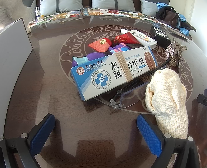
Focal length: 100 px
### Where along the depth axis is the purple toy at [96, 55], counting from the camera? Answer in a sentence.
The purple toy at [96, 55] appears at a camera distance of 139 millimeters.

### how far the white tube at [142, 38] from the cream knitted glove at [167, 102]
Answer in a sentence.
The 3D distance between the white tube at [142, 38] and the cream knitted glove at [167, 102] comes to 206 millimeters.

### camera to the black box at [161, 35] distance pls
Answer in a sentence.
From the look of it, the black box at [161, 35] is 227 millimeters from the camera.

